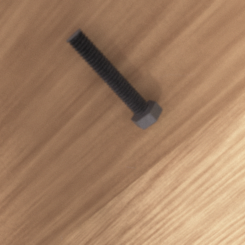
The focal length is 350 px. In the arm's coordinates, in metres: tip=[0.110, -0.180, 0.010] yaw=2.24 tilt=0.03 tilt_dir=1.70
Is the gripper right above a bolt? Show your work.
Bolt: pixel (116, 81)
Going straight down, the gripper lands at: (133, 153)
Error right in the image ≈ -0.005 m
Error up in the image ≈ 0.032 m
Image right, in the arm's axes = (cos(yaw), sin(yaw)) = (cos(2.24), sin(2.24)) = (-0.620, 0.784)
Image up, in the arm's axes = (-sin(yaw), cos(yaw)) = (-0.784, -0.620)
Move = error right × image right + error up × image up = -0.005 × (-0.620, 0.784) + 0.032 × (-0.784, -0.620) = (-0.022, -0.024) m
New position = tip + move = (0.110, -0.180) + (-0.022, -0.024) = (0.088, -0.204) m
Distance to move = √((-0.022)² + (-0.024)²) = 0.033 m
Lined up (within 0.02 m)? 0.033 ≥ 0.02, so no
